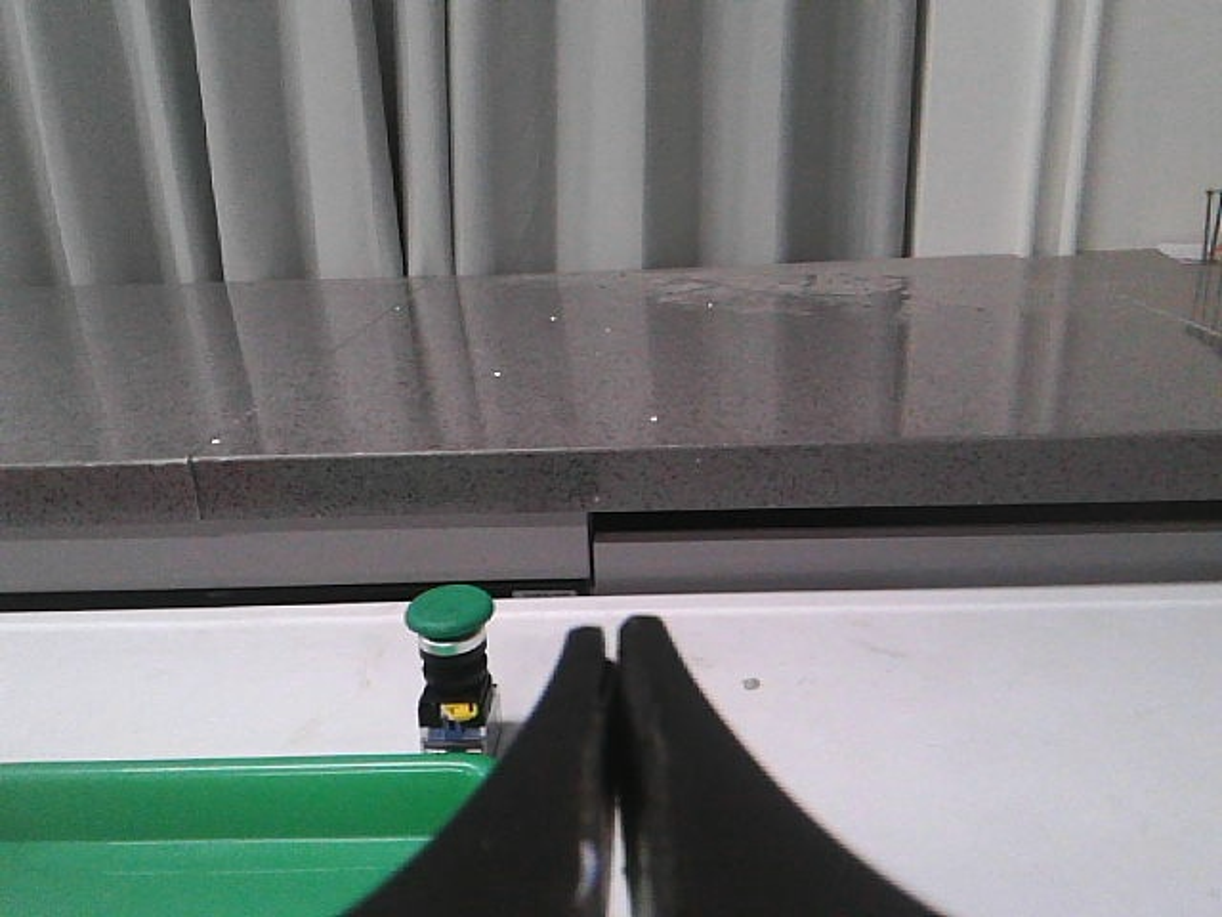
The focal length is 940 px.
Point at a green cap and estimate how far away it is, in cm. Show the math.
Location: (447, 612)
Edges: (407, 613), (491, 613)
Size in pixels = 491 - 407 = 84 px
True size ≈ 3.7 cm
Distance = focal length × true size / size in pixels = 940 × 3.7 / 84 = 41.4 cm
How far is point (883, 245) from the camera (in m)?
1.125
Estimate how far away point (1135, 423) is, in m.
0.536
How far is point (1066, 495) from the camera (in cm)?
52.7
